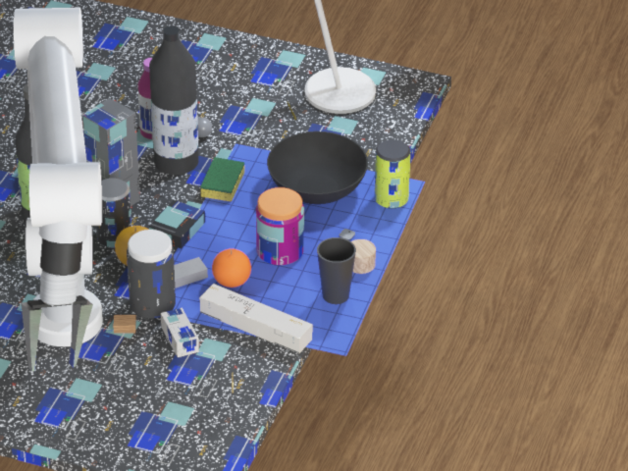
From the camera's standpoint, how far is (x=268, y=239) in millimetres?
4563

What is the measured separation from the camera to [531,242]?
18.929 feet

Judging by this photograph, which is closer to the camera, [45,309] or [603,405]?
[45,309]

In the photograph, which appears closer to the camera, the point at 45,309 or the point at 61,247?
the point at 61,247

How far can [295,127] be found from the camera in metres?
4.927

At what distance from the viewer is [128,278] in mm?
4469

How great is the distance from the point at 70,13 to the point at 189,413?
2.365 feet

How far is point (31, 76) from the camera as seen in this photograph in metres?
4.134

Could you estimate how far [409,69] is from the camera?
199.90 inches

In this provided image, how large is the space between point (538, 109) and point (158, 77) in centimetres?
172.1

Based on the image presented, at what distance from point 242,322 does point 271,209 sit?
0.739ft

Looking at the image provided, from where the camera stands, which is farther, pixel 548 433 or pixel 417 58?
pixel 417 58

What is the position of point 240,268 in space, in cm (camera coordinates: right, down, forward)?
(-13.3, 6.0, 451.6)

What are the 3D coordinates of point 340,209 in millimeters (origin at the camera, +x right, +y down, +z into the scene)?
(51, -50, 4730)

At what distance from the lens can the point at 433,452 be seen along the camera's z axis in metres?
5.242

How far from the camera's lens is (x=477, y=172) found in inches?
235.06

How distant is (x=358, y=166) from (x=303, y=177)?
111 mm

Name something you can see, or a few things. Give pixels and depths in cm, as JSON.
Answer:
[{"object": "box", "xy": [256, 318], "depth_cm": 443.5}]
